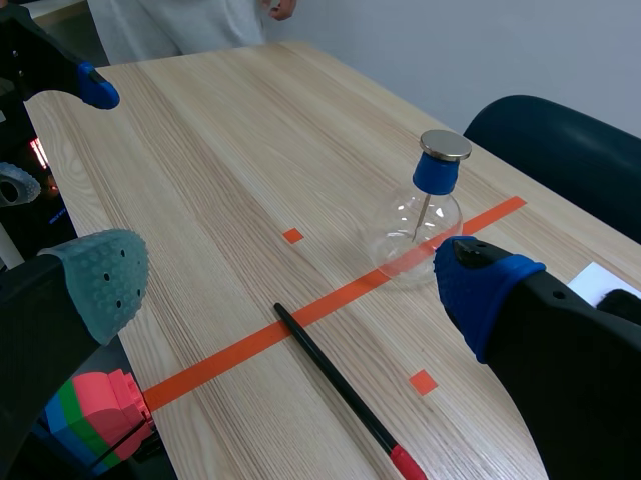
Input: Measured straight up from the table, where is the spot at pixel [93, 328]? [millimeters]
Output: Its height is 245 millimetres.
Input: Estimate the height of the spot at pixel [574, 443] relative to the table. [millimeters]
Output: Its height is 257 millimetres.
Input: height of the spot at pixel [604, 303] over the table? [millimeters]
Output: It's 80 millimetres up.
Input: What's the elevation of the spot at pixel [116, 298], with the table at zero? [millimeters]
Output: It's 244 millimetres up.
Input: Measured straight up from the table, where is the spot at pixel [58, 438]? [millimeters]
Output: It's 38 millimetres up.
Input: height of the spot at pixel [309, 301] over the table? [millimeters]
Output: Its height is 0 millimetres.
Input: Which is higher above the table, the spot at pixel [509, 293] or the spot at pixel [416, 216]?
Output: It's the spot at pixel [509, 293].
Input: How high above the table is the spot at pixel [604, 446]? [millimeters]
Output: Its height is 264 millimetres.
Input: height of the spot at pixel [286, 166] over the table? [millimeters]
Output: Its height is 0 millimetres.
